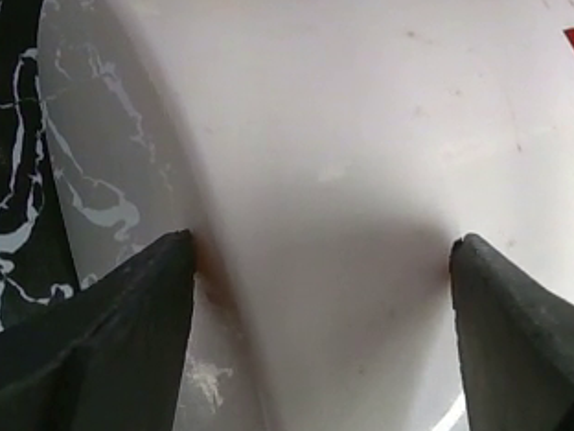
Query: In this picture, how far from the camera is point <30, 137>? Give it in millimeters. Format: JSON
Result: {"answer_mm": 345}
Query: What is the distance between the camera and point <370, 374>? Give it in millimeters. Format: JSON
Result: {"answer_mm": 139}
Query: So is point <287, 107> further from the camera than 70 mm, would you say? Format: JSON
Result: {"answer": true}
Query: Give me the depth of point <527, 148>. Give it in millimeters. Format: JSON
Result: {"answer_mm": 158}
